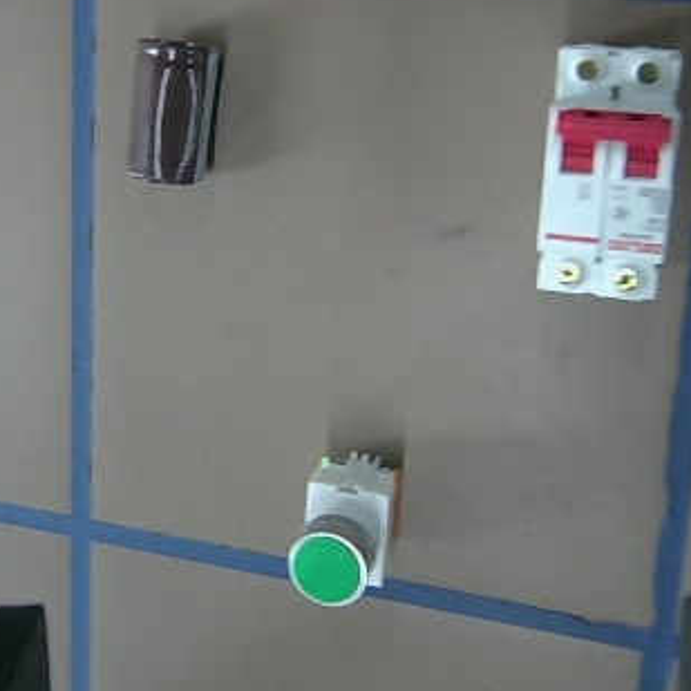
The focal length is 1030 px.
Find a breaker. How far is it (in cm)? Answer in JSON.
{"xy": [613, 126], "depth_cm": 29.2}
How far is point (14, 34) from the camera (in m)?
0.42
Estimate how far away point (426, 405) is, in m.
0.40
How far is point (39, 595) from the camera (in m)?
0.46
